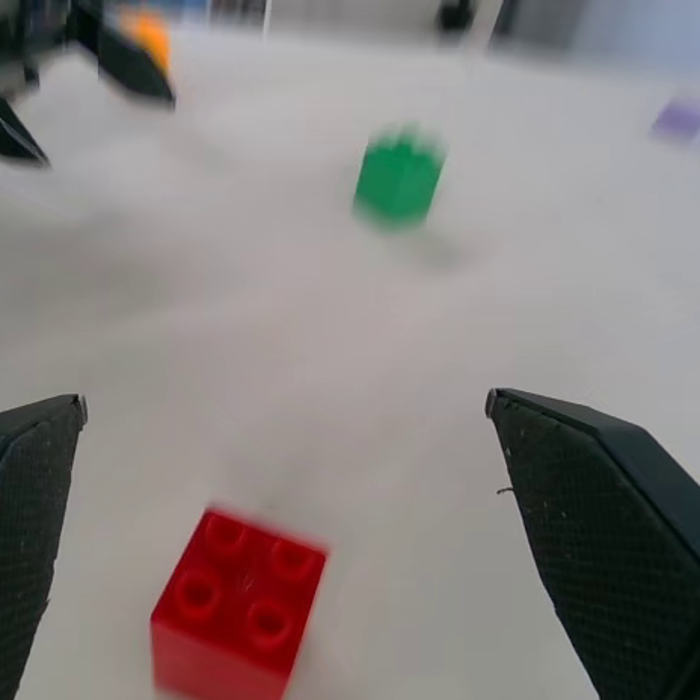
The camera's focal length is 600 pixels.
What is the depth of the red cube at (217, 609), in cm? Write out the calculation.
Real size ≈ 3.2 cm
Edges: (164, 590), (301, 641)
Size in pixels = √((301 - 164)² + (641 - 590)²) = 146 px
Distance = focal length · real size / size in pixels = 600 · 3.2 / 146 = 13.2 cm
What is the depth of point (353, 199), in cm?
35.2
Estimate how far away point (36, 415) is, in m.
0.085
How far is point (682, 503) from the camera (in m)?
0.064
